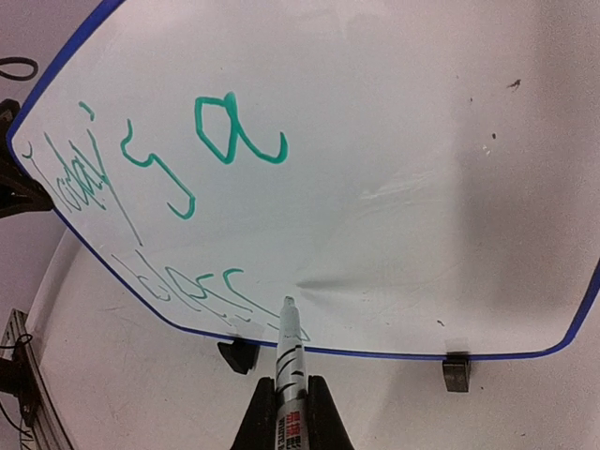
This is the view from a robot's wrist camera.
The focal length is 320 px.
The surface at column 517, row 122 and the surface at column 96, row 193 differ in depth, and the closer of them is the surface at column 517, row 122.
From the lens, the surface at column 557, row 290 is about 0.100 m away.
Seen from the camera, of the surface at column 161, row 239 and the surface at column 229, row 385 the further one is the surface at column 229, row 385.
Of the surface at column 533, row 316 and the surface at column 86, row 417, the more remote from the camera is the surface at column 86, row 417.
The estimated distance from the surface at column 533, row 316 to the surface at column 557, row 290 is 0.021 m.
